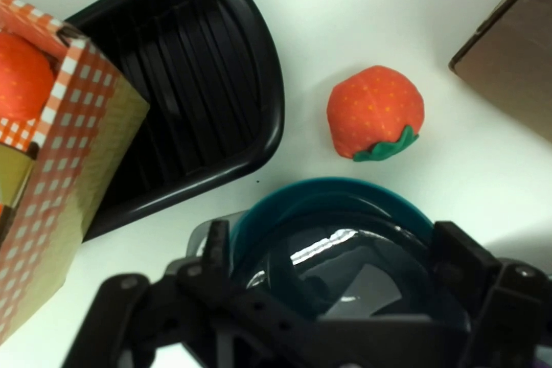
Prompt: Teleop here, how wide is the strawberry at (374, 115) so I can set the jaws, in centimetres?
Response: 5.4 centimetres

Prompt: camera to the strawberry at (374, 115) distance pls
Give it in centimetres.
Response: 20.4 centimetres

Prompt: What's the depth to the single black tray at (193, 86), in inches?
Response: 10.8 inches

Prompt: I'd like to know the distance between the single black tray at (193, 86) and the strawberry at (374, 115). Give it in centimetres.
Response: 13.5 centimetres

